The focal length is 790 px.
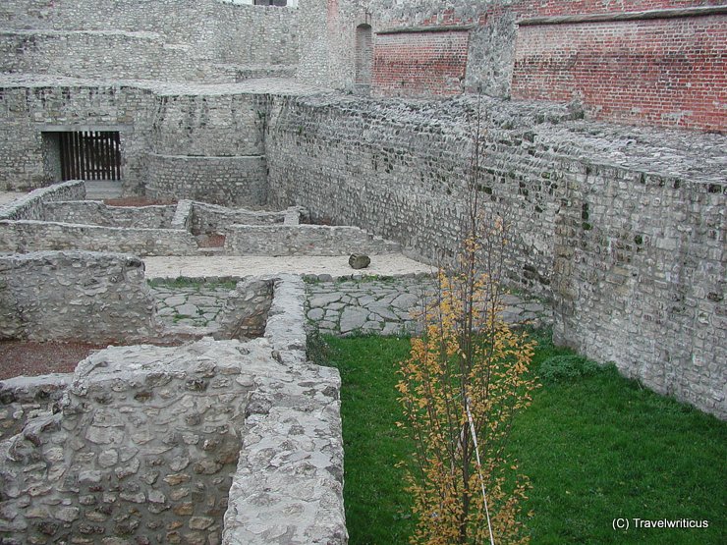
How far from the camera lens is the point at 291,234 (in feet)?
51.4

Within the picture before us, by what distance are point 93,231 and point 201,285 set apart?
11.8ft

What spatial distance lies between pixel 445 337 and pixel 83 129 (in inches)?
780

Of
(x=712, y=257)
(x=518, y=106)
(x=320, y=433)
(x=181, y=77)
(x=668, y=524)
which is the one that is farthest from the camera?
(x=181, y=77)

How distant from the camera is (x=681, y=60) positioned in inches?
408

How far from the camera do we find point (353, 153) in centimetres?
1702

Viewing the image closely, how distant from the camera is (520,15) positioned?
14055mm

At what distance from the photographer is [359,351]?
9.67 metres

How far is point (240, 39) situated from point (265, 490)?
27.0 meters

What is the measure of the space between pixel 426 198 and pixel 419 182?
40 cm

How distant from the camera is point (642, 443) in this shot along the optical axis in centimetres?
718

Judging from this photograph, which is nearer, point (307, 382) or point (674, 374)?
point (307, 382)

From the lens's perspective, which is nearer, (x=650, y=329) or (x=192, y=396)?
(x=192, y=396)

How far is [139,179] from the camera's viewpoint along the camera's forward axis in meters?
23.0

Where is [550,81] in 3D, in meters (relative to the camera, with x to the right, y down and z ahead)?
(3.08, -3.14, 12.98)

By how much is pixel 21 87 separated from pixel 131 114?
300cm

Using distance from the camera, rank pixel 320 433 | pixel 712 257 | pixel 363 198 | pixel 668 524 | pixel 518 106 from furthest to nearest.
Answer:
pixel 363 198 > pixel 518 106 > pixel 712 257 > pixel 668 524 > pixel 320 433

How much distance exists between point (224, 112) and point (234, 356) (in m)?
16.9

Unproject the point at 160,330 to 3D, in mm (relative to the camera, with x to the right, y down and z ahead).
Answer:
(-2416, 690, 9383)

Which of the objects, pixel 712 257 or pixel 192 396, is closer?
pixel 192 396

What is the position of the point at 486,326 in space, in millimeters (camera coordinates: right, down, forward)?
(802, 351, 5125)

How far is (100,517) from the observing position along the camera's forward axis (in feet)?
17.5

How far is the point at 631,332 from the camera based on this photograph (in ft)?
28.2
